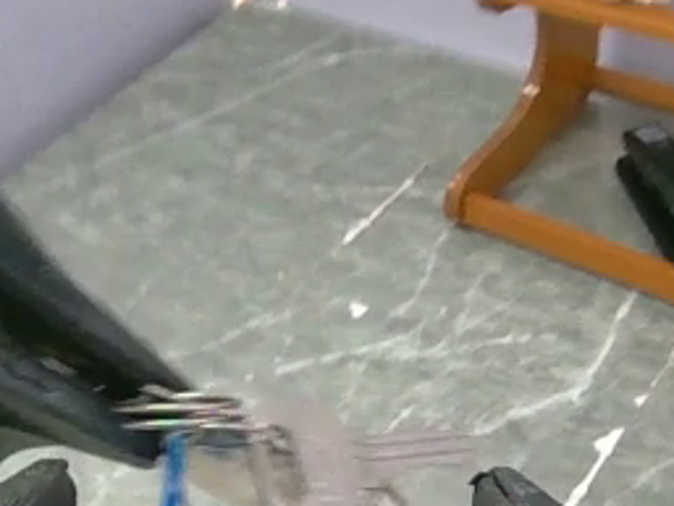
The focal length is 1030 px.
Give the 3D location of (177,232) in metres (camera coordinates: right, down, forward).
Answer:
(-0.113, -0.014, 0.733)

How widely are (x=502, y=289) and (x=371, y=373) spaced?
10.4 cm

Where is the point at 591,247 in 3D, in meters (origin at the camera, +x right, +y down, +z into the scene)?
(0.156, -0.002, 0.641)

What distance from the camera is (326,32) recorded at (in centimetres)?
90.7

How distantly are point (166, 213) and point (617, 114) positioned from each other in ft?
1.10

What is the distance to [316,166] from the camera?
0.77 metres

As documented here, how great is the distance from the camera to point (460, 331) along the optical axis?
2.071 ft

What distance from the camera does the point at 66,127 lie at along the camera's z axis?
0.89 m

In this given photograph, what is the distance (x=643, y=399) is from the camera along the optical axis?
577 millimetres

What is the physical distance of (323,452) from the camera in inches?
7.38

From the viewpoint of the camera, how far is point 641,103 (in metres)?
0.77

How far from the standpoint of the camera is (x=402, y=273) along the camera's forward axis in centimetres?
67.4

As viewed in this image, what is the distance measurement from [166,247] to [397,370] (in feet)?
0.67

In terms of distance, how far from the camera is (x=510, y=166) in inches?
28.25

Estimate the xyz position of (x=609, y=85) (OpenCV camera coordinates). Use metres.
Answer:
(0.200, -0.122, 0.778)

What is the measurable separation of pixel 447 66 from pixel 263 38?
169 mm

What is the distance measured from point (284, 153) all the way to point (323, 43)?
0.502 feet

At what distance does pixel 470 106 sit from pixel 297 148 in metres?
0.14
